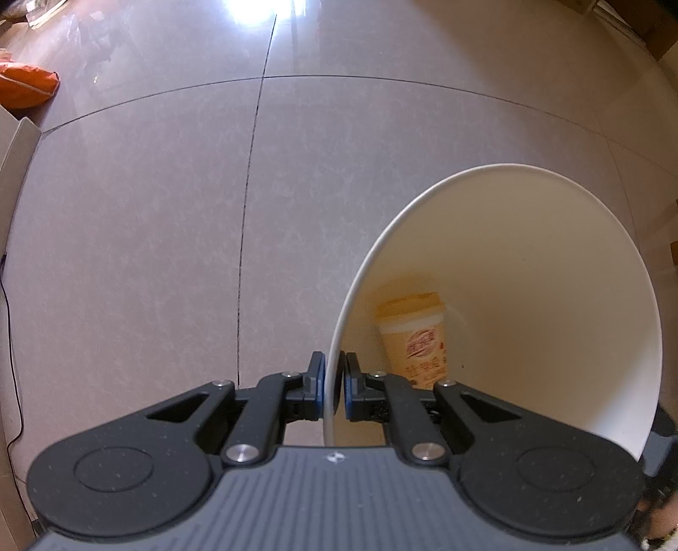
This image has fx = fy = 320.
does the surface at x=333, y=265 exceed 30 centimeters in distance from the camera yes
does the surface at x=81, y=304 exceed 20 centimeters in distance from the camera yes
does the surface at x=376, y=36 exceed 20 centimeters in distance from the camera yes
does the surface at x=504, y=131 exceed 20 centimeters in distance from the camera yes
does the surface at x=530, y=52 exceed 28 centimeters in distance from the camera yes
